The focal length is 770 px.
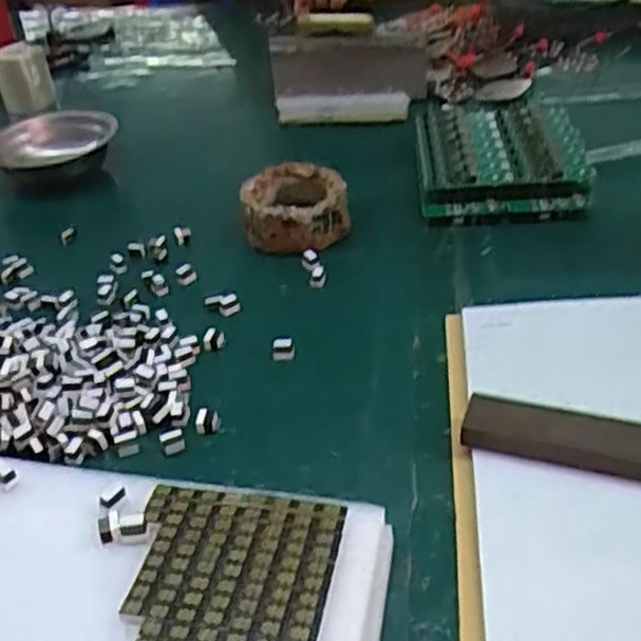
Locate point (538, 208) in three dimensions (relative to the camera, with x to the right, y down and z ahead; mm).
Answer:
(173, -89, 621)

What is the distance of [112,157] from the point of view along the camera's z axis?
803 millimetres

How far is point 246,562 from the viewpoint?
34.3 centimetres

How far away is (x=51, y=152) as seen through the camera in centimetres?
78.3

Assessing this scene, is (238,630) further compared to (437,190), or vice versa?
(437,190)

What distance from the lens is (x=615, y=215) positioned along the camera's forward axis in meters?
0.610

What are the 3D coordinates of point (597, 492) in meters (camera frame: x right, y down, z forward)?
(0.139, 0.086, 0.386)

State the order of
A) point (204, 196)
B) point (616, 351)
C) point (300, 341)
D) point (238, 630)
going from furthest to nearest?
point (204, 196) > point (300, 341) > point (616, 351) > point (238, 630)

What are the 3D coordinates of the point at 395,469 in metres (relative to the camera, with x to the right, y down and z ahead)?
(0.040, 0.080, 0.414)

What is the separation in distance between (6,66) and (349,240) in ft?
1.790

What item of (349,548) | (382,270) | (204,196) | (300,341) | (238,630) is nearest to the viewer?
(238,630)

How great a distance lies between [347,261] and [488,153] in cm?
17.3

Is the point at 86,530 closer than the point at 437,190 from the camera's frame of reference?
Yes

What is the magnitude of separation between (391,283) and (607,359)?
164 mm

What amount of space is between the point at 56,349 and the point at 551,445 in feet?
1.022

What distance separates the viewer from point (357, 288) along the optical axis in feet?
1.839

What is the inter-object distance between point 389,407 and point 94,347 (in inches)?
7.74

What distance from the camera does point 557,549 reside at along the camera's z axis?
14.11 inches

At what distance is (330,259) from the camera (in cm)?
59.4

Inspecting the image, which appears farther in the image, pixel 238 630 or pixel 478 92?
pixel 478 92

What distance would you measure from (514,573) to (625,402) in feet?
0.472

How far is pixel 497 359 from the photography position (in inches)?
18.81

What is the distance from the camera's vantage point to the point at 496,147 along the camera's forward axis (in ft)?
2.231
